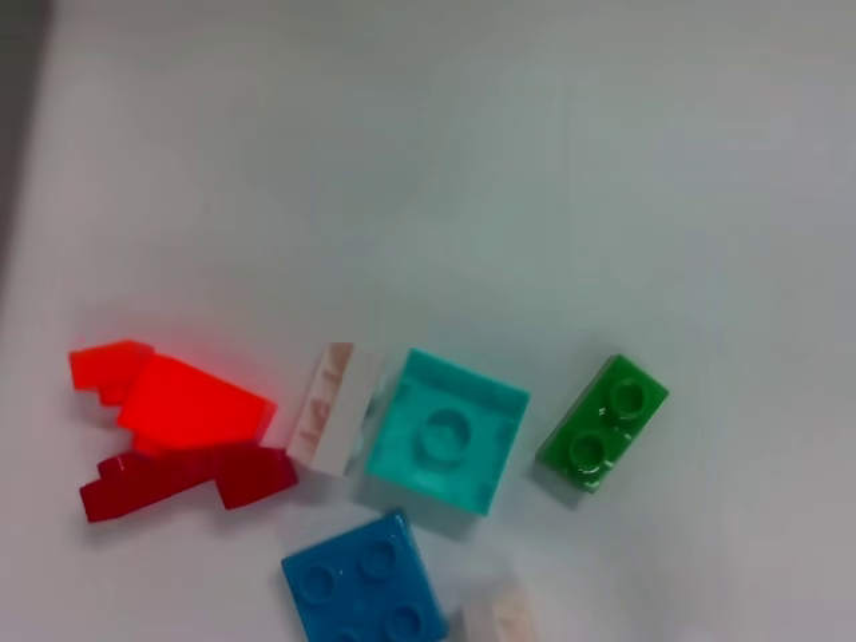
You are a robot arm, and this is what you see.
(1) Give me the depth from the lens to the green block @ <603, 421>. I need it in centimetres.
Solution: 19.8
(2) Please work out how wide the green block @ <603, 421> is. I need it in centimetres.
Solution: 1.6
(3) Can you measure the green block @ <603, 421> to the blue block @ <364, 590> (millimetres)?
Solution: 70
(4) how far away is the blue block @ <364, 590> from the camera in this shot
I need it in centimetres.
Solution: 19.4
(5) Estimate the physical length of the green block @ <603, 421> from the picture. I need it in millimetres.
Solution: 33
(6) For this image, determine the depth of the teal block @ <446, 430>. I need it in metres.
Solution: 0.199
